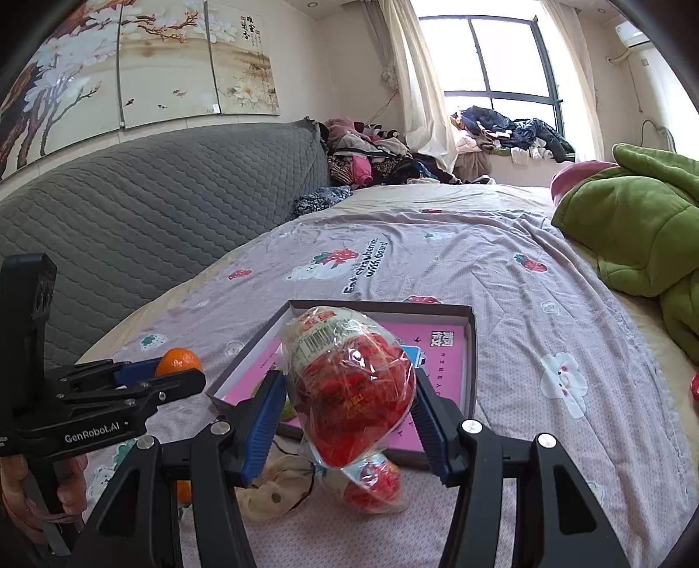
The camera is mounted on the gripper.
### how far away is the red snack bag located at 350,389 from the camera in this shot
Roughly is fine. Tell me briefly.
9 centimetres from the camera.

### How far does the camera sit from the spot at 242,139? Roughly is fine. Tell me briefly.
Roughly 104 centimetres from the viewpoint.

